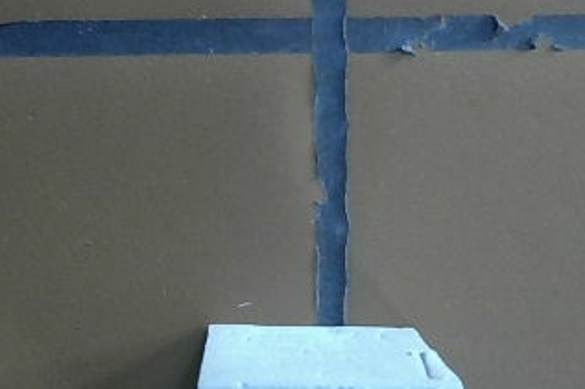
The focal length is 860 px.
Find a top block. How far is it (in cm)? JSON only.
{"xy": [261, 371], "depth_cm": 20.0}
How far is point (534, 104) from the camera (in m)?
0.245
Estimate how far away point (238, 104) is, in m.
0.241
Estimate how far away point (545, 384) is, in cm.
25.3
